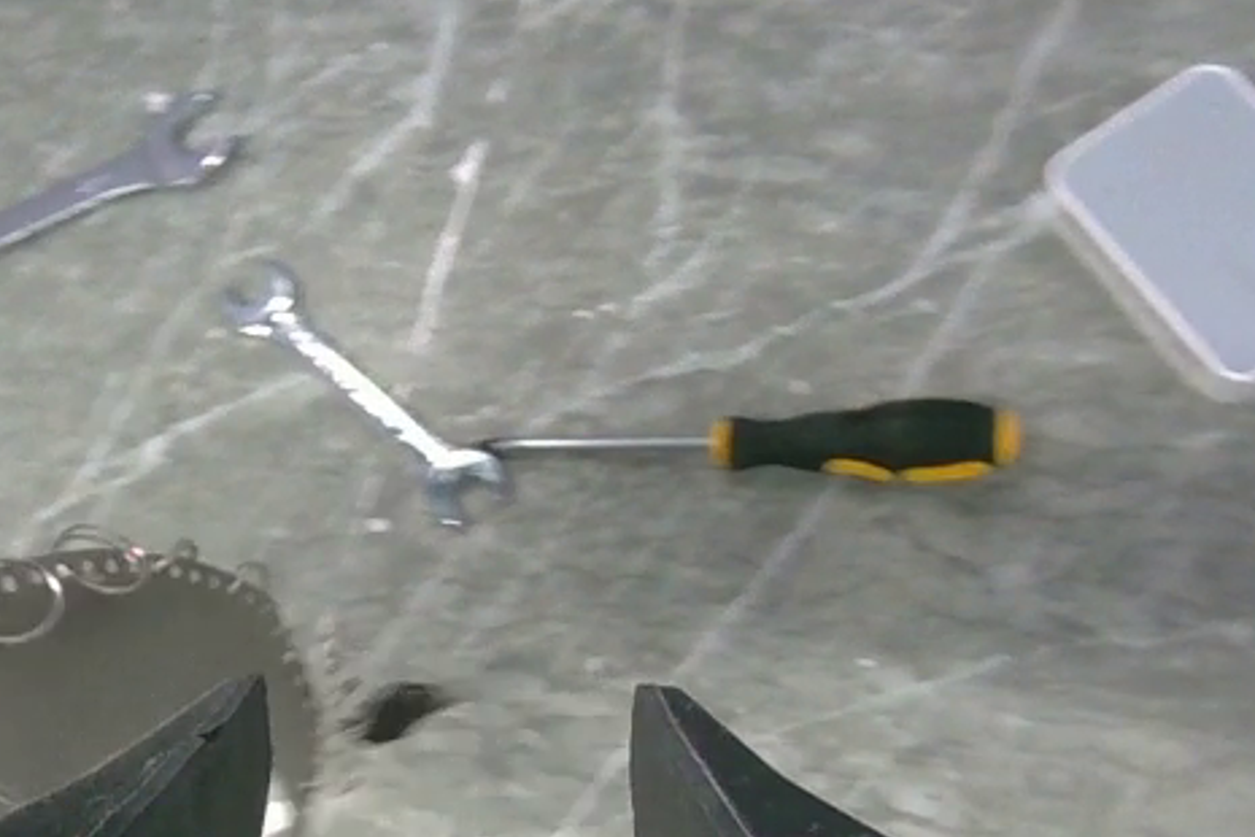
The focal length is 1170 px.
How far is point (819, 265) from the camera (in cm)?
45.4
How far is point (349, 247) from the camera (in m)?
0.524
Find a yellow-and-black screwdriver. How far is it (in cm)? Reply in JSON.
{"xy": [932, 438], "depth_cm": 40.2}
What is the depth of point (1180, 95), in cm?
40.3
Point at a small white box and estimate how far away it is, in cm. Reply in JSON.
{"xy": [1250, 255], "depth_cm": 38.5}
